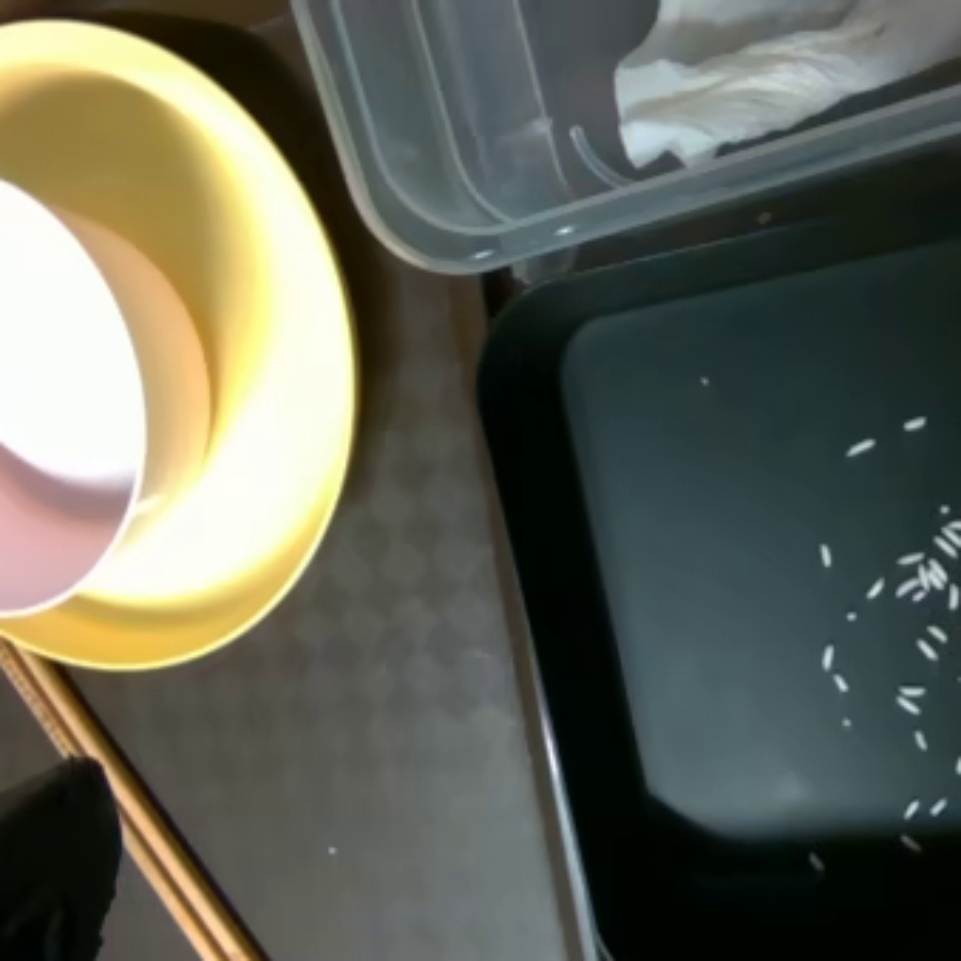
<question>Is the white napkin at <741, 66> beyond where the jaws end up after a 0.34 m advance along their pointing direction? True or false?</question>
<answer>false</answer>
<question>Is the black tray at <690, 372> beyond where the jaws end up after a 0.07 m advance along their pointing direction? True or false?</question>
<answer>true</answer>
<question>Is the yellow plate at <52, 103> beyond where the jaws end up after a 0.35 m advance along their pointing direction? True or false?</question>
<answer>false</answer>
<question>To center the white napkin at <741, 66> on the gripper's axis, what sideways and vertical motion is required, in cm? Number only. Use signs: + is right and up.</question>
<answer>(3.9, 7.6)</answer>
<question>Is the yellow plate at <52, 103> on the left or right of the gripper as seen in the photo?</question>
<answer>left</answer>
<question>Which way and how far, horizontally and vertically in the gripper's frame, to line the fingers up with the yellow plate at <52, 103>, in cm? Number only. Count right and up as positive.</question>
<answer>(-14.9, 6.8)</answer>
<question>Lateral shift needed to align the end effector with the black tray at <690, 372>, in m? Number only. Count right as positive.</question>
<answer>0.033</answer>
